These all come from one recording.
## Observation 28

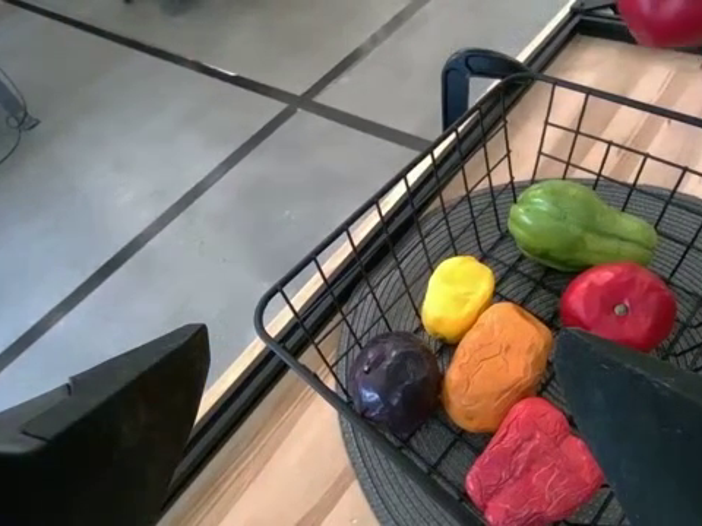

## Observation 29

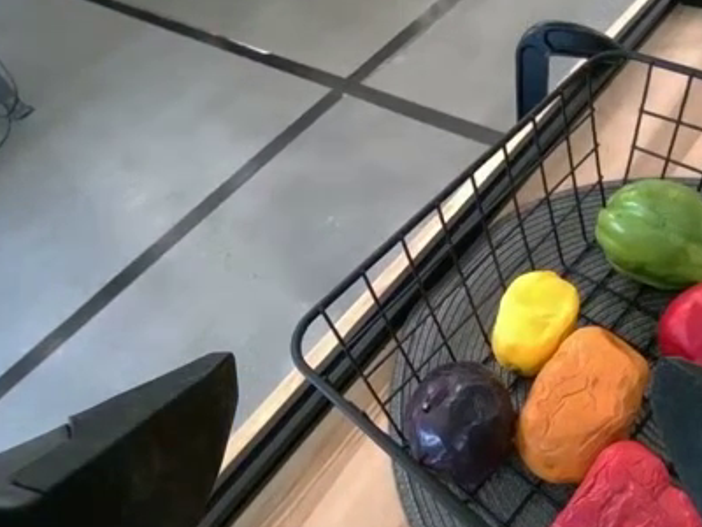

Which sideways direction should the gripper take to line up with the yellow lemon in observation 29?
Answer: right
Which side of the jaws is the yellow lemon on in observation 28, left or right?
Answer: right
